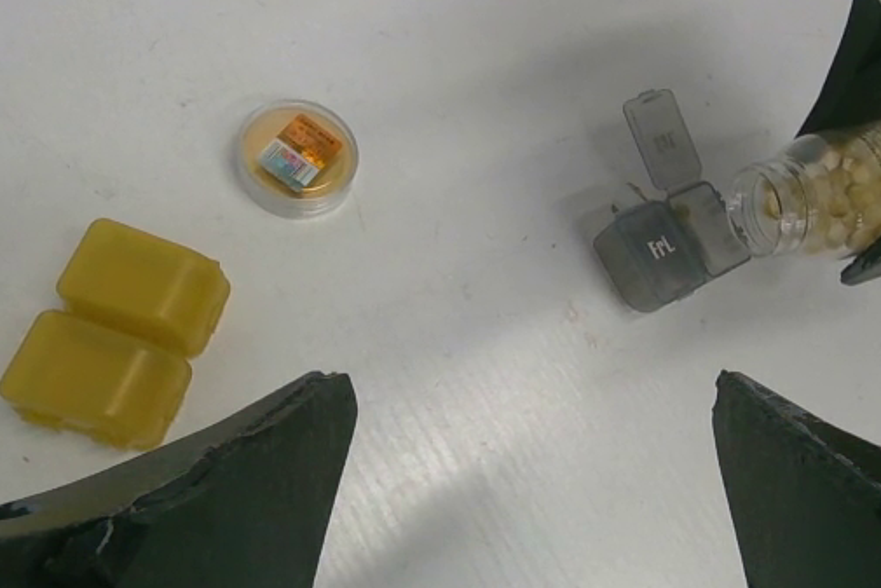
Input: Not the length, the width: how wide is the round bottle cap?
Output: approximately 3.9 cm
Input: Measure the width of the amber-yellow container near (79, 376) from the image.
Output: approximately 2.7 cm
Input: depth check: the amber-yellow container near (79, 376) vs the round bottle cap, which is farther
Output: the round bottle cap
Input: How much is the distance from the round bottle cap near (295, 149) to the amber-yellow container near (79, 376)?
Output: approximately 9.6 cm
